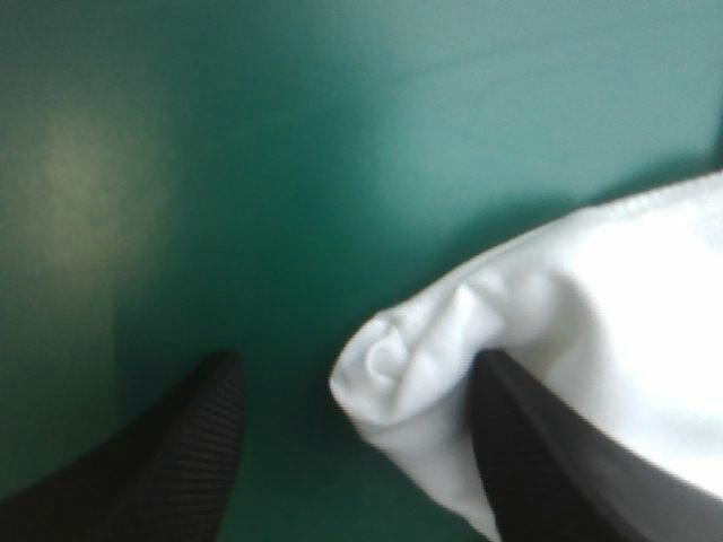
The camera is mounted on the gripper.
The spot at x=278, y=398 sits 12.7 cm from the camera.
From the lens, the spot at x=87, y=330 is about 12.1 cm away.
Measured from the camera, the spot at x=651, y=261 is 11.3 cm away.
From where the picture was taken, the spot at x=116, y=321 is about 12.0 cm away.
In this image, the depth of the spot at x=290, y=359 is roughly 12.5 cm.
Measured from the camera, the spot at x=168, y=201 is 11.4 cm away.
